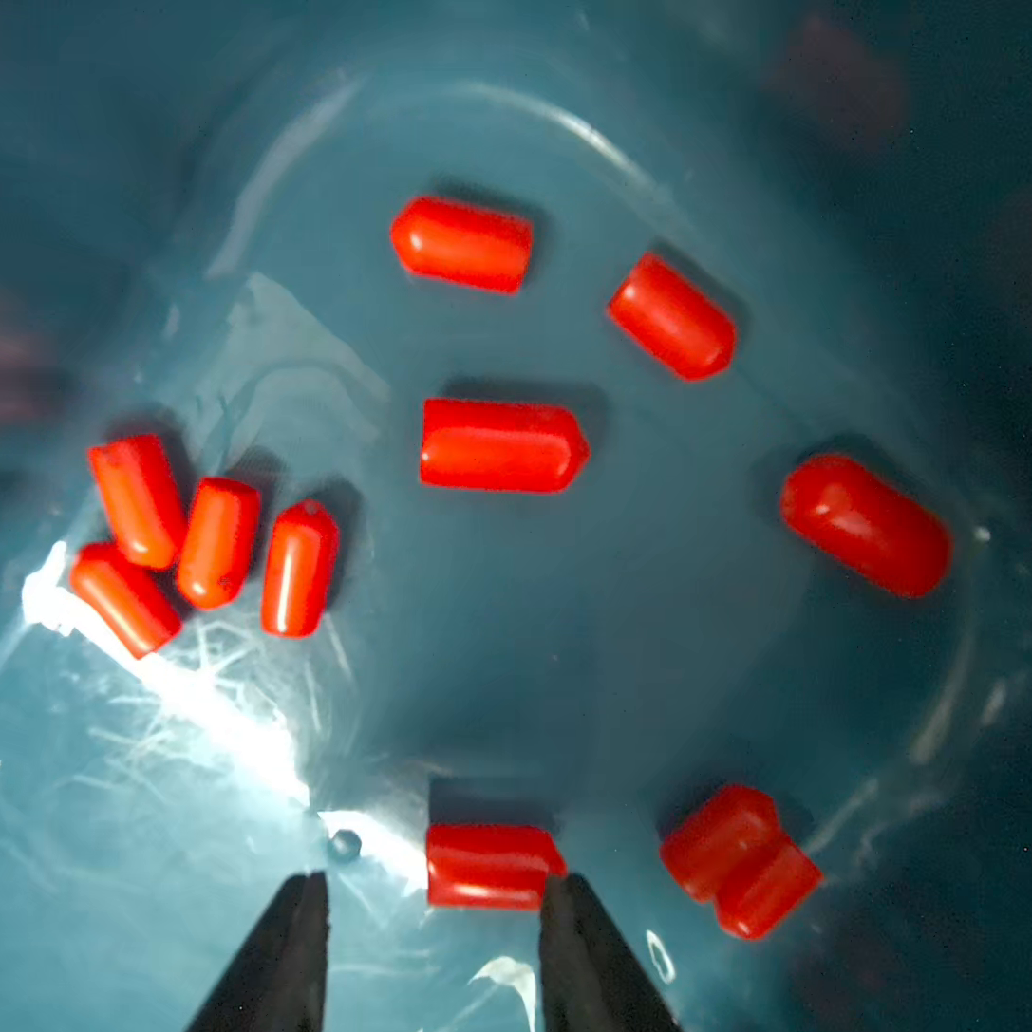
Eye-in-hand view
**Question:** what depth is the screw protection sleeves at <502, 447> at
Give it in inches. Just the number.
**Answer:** 3.6

